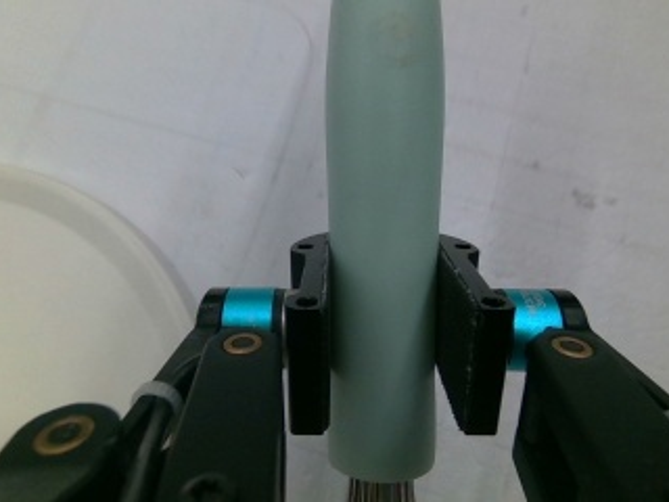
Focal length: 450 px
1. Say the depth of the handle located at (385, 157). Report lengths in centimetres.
8.4 centimetres.
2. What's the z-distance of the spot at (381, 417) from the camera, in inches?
3.6 inches.
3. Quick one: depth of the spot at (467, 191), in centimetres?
16.2 centimetres.
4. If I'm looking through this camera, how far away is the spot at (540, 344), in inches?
2.7 inches.
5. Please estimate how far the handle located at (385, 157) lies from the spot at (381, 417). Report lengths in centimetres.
5.1 centimetres.
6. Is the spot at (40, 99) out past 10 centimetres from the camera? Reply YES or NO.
YES.
